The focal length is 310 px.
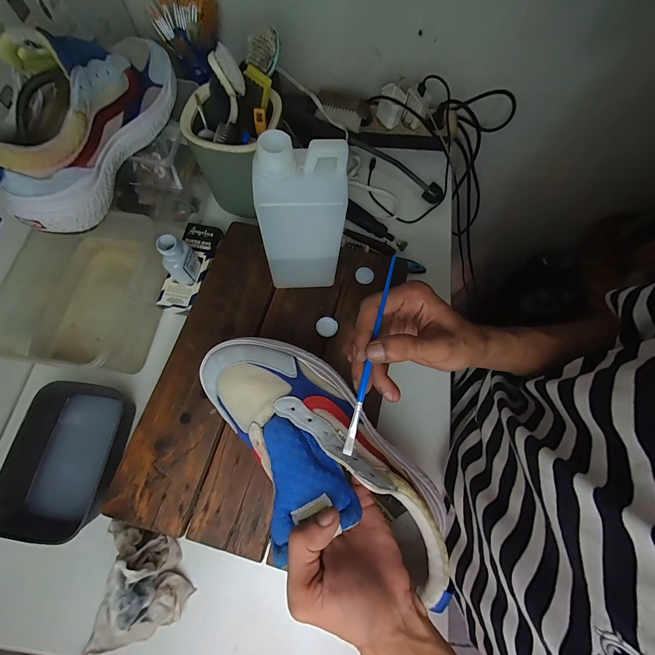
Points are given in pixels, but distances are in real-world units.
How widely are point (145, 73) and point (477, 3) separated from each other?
460 mm

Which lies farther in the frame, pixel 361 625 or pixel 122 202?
pixel 122 202

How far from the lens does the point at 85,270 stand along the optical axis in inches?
17.86

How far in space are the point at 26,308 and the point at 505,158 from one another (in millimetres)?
981

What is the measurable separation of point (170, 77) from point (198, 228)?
0.207 m

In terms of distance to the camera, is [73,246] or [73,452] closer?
[73,452]

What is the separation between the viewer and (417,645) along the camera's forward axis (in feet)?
0.732

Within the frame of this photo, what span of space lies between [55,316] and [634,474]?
632mm

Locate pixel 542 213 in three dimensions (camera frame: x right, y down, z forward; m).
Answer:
(0.611, -0.323, 0.879)

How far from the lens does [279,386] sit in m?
0.290

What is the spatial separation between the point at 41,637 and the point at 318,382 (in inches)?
17.79

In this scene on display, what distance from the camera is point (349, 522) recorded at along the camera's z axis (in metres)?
0.241

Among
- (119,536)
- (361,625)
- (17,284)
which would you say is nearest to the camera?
(361,625)

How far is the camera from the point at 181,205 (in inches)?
20.80

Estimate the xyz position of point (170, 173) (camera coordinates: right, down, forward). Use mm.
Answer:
(-248, -243, 488)

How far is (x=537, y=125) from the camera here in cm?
66.1

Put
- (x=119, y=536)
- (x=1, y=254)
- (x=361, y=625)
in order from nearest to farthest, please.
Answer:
(x=361, y=625)
(x=119, y=536)
(x=1, y=254)

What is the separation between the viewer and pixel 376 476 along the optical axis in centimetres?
25.0

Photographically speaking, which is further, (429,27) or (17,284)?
(429,27)

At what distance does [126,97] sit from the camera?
38.2 cm

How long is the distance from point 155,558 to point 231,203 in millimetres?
487

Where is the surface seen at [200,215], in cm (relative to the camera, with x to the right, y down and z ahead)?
(-21.3, -18.8, 52.0)

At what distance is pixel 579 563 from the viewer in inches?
7.56
